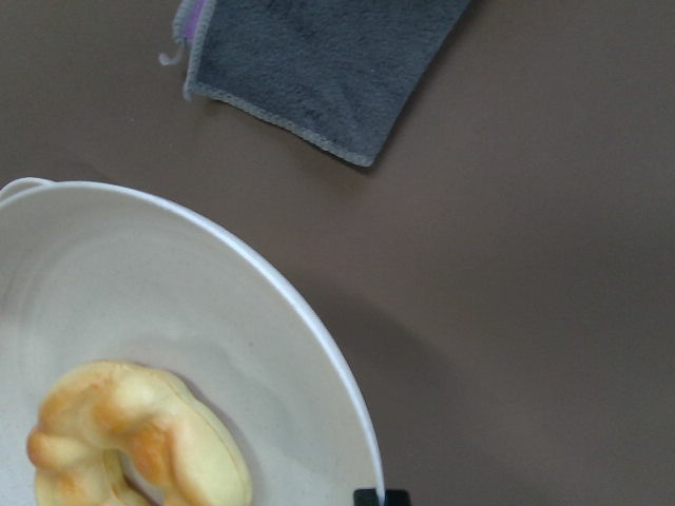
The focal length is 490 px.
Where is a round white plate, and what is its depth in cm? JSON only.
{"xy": [113, 273], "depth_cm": 19.8}
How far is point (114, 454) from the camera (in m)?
0.204
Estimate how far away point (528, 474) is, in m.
0.290
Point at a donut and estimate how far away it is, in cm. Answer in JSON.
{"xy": [111, 408], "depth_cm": 18.3}
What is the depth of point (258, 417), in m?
0.193
